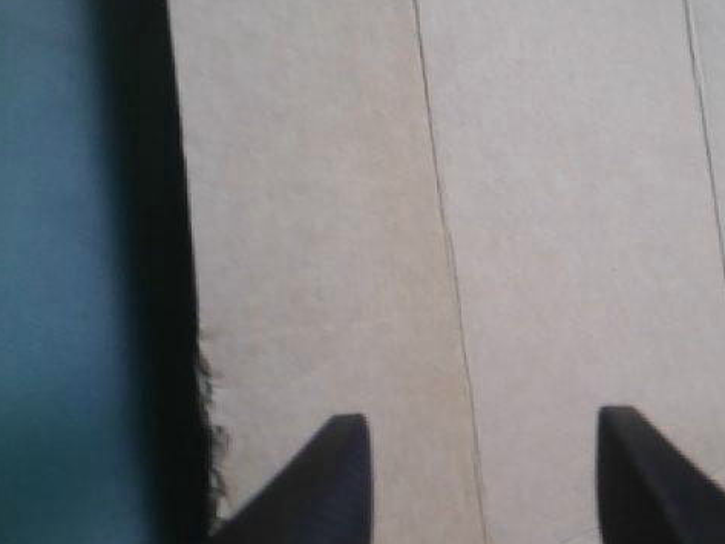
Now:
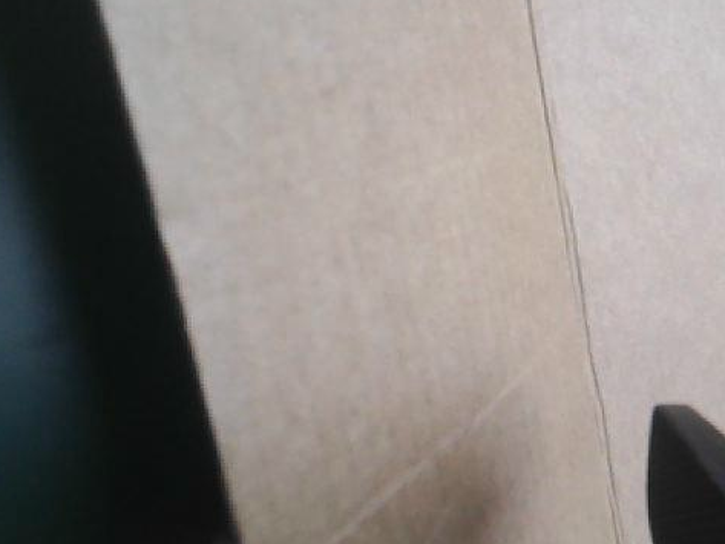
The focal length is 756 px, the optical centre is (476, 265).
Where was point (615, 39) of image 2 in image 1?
[487, 149]
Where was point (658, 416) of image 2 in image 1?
on the gripper
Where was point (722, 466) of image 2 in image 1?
on the gripper
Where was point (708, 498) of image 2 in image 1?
on the gripper
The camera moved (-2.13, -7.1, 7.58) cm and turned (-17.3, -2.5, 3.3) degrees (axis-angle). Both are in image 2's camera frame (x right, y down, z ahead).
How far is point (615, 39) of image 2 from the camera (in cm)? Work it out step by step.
Same point in image 1: (487, 149)
Lens distortion: small
Without the rotation = (487, 149) rotated by (17.3, 2.5, -3.3) degrees = (509, -106)
Shift in y = -106 − 39 = -145 px
Pixels from centre = -106 − 265 = -371 px
Depth = (focal length × move down − pixels from centre × move ahead) / shift = (756 × (-7.1) − (-371) × 7.58) / (-145) = (-5367.6 − (-2812.18)) / (-145) = -2555.42 / (-145) = 17.6 cm
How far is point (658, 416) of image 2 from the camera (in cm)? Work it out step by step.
Same point in image 1: it moves with the camera, so can't triangulate
Depth ≈ 11.2 cm
